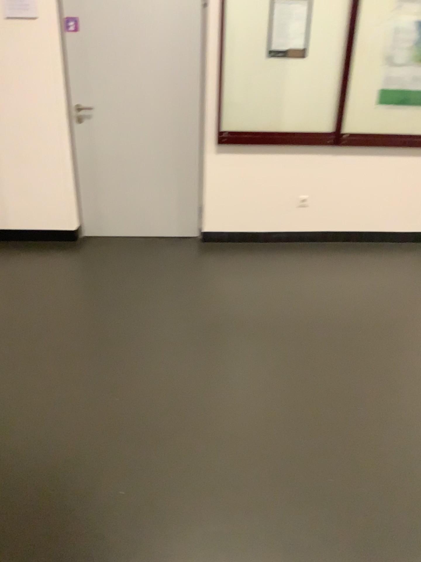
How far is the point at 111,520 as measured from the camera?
1.55 m

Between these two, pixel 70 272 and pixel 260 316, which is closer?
pixel 260 316

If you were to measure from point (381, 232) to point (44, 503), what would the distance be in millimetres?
3339

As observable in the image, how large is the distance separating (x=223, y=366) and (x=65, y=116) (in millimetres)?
2288

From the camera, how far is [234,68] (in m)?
3.34

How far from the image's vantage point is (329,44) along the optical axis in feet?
10.9

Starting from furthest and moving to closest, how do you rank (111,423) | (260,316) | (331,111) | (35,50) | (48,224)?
(48,224)
(331,111)
(35,50)
(260,316)
(111,423)

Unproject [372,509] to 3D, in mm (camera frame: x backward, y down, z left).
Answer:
(-1614, 808, -563)

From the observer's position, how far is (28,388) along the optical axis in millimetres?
2133

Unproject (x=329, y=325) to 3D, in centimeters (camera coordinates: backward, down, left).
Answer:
(-275, 29, -70)

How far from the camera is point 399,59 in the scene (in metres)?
3.38

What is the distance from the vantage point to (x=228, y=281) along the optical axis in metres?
3.25

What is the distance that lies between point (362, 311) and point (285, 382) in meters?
0.92

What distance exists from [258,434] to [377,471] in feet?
1.53

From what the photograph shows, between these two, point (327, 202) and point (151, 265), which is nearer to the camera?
point (151, 265)

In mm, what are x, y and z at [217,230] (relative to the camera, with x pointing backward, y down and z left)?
(-3846, -364, -61)

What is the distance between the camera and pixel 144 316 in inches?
109

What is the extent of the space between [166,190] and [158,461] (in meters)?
2.47

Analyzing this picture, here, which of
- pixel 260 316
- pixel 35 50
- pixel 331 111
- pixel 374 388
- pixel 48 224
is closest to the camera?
pixel 374 388

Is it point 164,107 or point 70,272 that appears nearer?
point 70,272

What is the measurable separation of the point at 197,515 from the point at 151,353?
98 centimetres

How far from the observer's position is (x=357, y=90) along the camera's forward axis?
11.4ft

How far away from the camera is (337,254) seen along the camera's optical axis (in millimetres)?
3738
